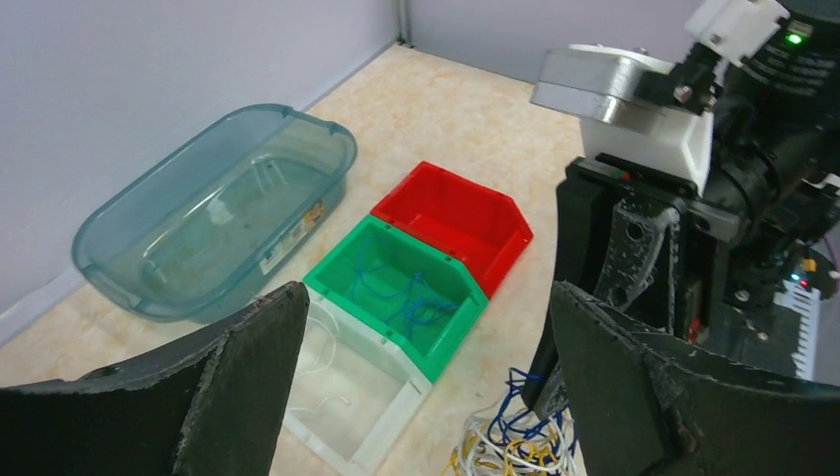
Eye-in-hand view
Prompt: The green plastic bin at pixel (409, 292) sideways from the fingers: how far? Reply in plain English.
Response: 23 mm to the left, roughly.

Prompt: Along the approach vector, what's the offset from the TCP to the green plastic bin? Reply in plain English.
Response: Approximately 225 mm.

